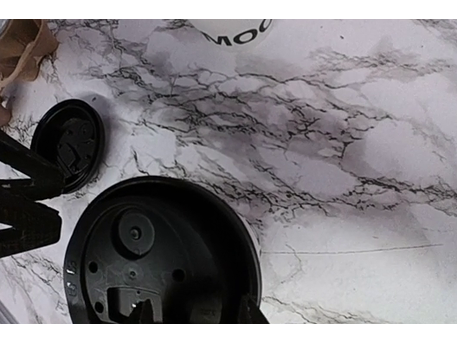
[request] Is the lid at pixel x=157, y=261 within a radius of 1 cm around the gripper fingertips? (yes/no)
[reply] no
